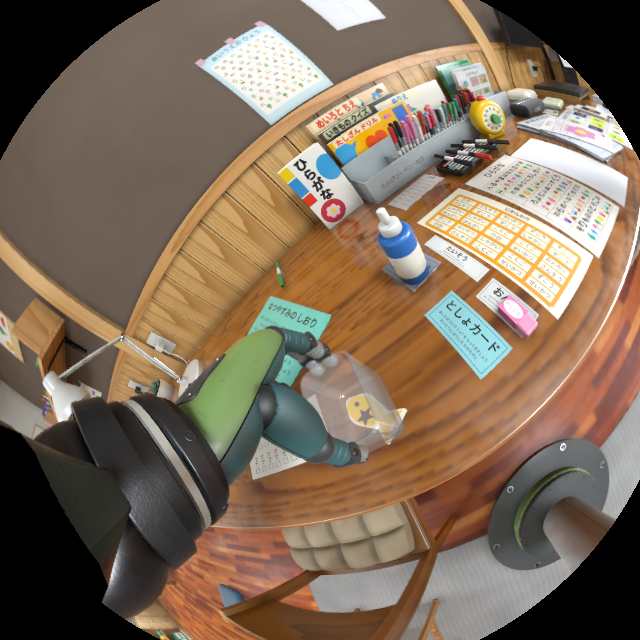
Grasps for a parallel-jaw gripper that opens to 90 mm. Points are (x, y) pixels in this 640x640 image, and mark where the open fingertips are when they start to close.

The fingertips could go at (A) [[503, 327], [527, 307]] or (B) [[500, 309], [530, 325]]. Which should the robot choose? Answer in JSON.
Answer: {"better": "A", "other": "too_narrow"}

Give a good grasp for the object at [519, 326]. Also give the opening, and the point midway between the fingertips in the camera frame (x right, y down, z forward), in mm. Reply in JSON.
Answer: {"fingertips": [[504, 331], [528, 306]], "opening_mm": 45, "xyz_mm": [208, -1, 160]}

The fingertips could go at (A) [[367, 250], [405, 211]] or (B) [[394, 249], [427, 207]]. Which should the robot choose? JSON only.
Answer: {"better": "A", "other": "misses"}

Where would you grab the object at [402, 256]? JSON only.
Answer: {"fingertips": [[375, 243], [412, 221]]}

